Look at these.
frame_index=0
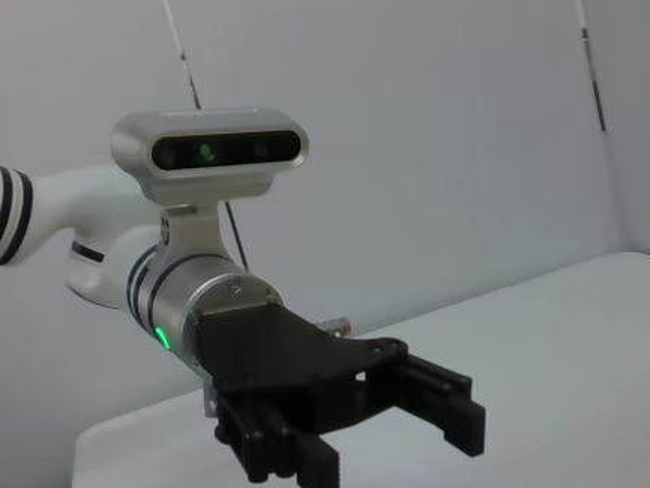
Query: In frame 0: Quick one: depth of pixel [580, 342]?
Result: 74.8 cm
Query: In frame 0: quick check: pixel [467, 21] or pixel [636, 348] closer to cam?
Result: Pixel [636, 348]
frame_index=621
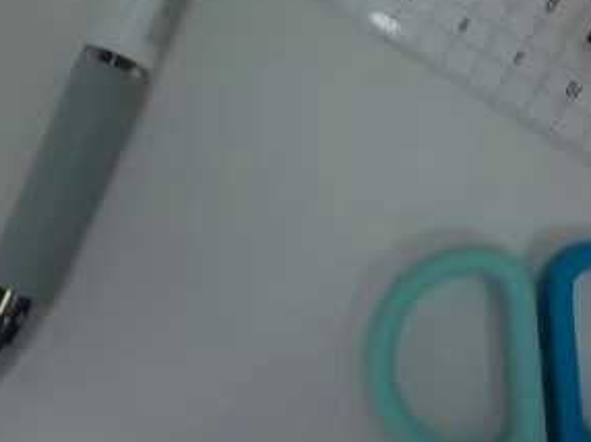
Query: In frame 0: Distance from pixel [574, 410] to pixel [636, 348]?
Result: 11.1 cm
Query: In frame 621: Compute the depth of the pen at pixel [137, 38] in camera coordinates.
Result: 19.6 cm
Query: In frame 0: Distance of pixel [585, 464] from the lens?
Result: 54.8 cm
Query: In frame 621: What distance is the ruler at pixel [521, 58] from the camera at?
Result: 19.8 cm
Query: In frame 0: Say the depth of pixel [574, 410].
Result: 62.7 cm
